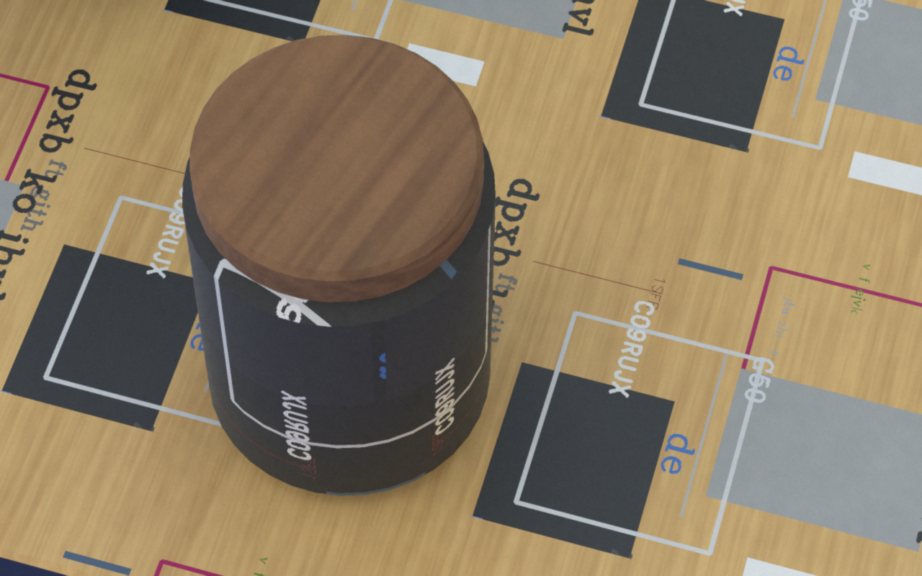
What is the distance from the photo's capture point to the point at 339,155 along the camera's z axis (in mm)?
762

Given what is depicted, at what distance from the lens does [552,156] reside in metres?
0.916

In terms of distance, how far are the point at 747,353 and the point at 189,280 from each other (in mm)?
177

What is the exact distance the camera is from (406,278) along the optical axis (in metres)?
0.753

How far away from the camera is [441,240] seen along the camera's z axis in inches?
29.55

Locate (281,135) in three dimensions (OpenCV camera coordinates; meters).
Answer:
(-0.049, -0.042, 0.766)

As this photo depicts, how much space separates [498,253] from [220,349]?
0.126 metres

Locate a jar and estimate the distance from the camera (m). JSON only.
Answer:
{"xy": [342, 262], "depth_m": 0.745}

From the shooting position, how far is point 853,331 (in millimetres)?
884

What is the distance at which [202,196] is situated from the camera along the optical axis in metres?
0.756

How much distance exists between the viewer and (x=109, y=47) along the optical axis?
36.89 inches

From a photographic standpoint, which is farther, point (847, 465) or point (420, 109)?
point (847, 465)

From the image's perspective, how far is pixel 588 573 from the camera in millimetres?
841

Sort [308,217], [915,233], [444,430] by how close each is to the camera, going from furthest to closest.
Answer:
[915,233] → [444,430] → [308,217]

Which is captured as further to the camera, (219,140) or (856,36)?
(856,36)

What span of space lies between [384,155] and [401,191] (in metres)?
0.013

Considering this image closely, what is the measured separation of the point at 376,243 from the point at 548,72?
201 mm

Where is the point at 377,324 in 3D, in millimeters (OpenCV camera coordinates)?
(-22, 10, 760)
